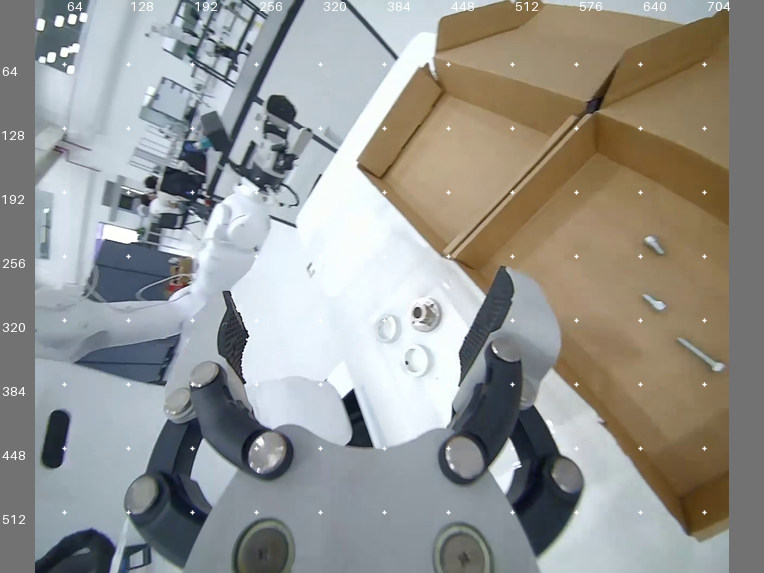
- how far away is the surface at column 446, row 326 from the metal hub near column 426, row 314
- 1.4 inches
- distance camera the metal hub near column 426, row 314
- 15.6 inches
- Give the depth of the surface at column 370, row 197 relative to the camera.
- 23.4 inches
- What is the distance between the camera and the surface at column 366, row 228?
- 23.0 inches
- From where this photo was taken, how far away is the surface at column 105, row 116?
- 165.0 inches
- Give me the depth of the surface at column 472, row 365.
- 3.3 inches
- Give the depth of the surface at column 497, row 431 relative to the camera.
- 2.5 inches
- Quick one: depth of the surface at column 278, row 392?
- 19.9 inches
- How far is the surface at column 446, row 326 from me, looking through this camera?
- 15.5 inches
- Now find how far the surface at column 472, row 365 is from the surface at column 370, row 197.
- 21.8 inches
